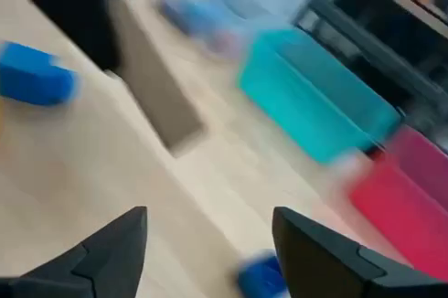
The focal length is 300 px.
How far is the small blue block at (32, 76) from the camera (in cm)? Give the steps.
True size: about 4.2 cm
Opposite edges: (26, 101), (40, 51)
Apparent size = sqrt((40 - 26)^2 + (101 - 51)^2) = 52 px
Distance from the camera = focal length * true size / apparent size = 300 * 4.2 / 52 = 24.2 cm
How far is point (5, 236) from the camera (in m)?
0.181
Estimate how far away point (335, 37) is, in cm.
235.9
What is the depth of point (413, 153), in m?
0.373
